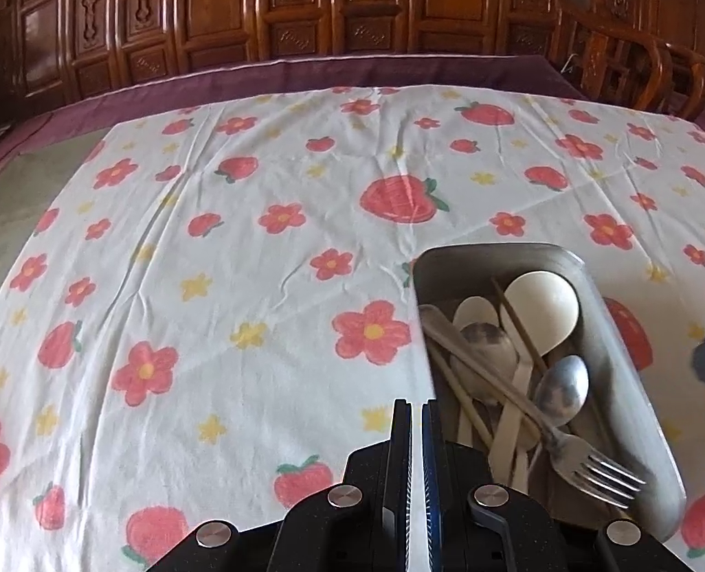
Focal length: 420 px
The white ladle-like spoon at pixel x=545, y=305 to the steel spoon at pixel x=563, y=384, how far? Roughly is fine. Roughly 7 centimetres.
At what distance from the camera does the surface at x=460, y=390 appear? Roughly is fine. Roughly 24 centimetres.
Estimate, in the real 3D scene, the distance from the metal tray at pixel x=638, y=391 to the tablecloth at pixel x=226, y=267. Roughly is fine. Roughly 32 centimetres.
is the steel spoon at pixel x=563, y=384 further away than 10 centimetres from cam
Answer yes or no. Yes.
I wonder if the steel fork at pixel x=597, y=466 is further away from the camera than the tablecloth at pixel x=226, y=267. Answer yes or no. No.
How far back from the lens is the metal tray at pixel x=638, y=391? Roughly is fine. Roughly 19 centimetres.
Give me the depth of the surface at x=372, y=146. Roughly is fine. Roughly 47 centimetres.
